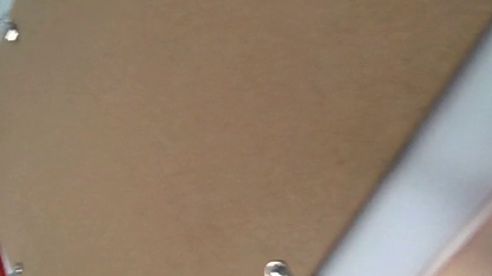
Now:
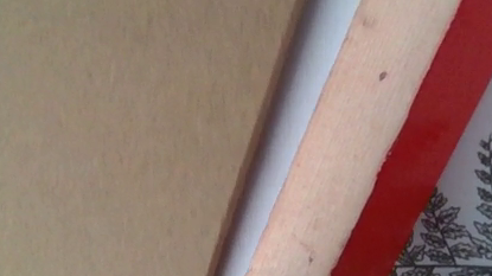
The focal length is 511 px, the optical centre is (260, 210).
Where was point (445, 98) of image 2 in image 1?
out of view
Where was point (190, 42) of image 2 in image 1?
out of view
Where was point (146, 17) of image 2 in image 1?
out of view
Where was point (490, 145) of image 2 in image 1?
out of view
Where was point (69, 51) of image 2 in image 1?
out of view
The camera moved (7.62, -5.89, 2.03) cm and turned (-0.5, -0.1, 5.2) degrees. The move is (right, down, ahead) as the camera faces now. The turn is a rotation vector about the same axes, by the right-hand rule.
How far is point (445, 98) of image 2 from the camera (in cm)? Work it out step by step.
Same point in image 1: out of view, so can't triangulate
Depth ~ 7.8 cm
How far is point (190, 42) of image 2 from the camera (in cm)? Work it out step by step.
Same point in image 1: out of view, so can't triangulate
Depth ~ 10.7 cm
